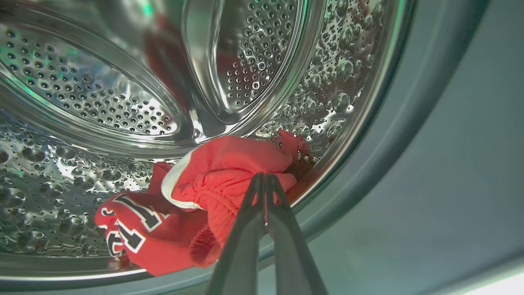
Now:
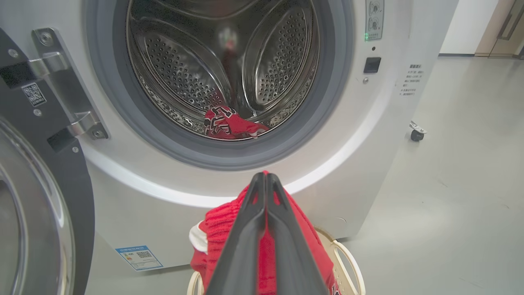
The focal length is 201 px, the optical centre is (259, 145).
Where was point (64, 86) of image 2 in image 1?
out of view
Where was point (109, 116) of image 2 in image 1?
out of view
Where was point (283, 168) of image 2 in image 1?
out of view
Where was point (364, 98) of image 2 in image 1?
out of view
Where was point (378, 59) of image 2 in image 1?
out of view
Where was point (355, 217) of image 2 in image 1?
out of view
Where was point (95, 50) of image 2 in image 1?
out of view
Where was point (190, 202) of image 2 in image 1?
out of view
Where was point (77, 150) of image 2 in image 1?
out of view
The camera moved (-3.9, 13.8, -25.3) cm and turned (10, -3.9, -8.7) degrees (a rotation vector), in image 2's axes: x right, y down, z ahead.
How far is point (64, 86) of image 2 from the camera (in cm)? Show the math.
Same point in image 1: out of view, so can't triangulate
Depth by eye ≈ 21.7 cm
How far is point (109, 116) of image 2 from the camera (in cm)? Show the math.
Same point in image 1: out of view, so can't triangulate
Depth by eye ≈ 25.9 cm
